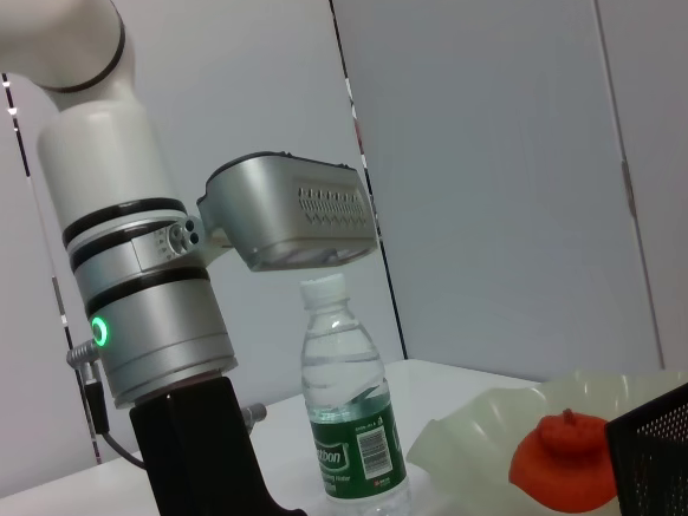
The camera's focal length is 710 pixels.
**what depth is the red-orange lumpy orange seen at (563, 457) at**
16.9 inches.

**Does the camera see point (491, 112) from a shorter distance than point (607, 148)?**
No.

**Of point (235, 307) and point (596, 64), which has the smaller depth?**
Point (596, 64).

